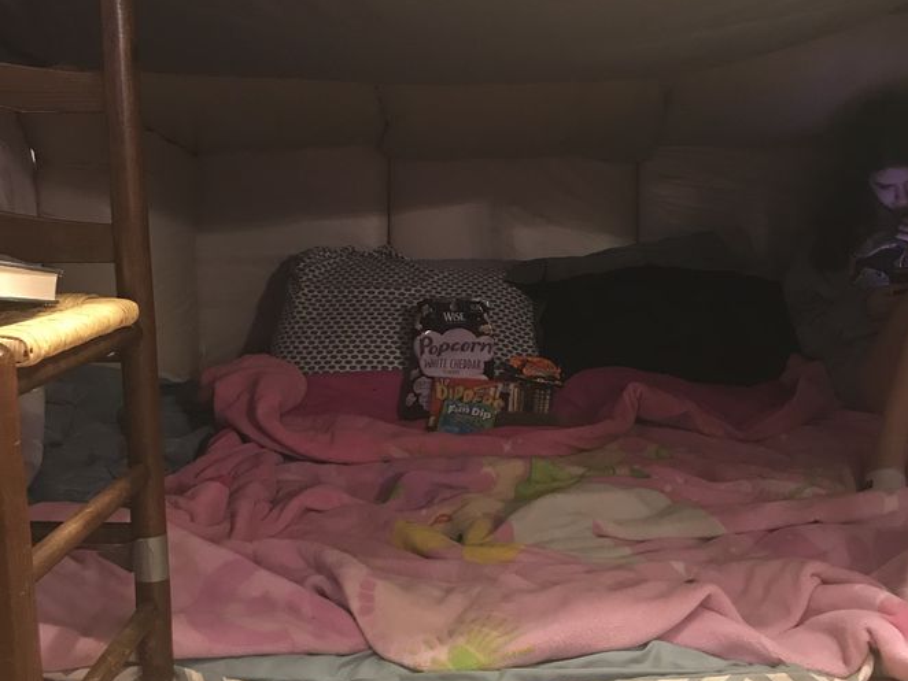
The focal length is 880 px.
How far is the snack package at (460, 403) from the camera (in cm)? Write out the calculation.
Edges: (429, 406), (501, 406)
True size ~ 12.4 cm
Size in the image = 501 - 429 = 72 px
Depth = focal length * true size / size in the image = 880 * 12.4 / 72 = 151.6 cm
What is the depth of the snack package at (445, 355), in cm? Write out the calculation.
Edges: (425, 297), (425, 419)
True size ~ 21.8 cm
Size in the image = 419 - 297 = 122 px
Depth = focal length * true size / size in the image = 880 * 21.8 / 122 = 157.2 cm
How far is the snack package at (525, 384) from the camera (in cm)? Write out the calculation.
Edges: (530, 355), (530, 419)
True size ~ 11.5 cm
Size in the image = 419 - 355 = 64 px
Depth = focal length * true size / size in the image = 880 * 11.5 / 64 = 158.1 cm
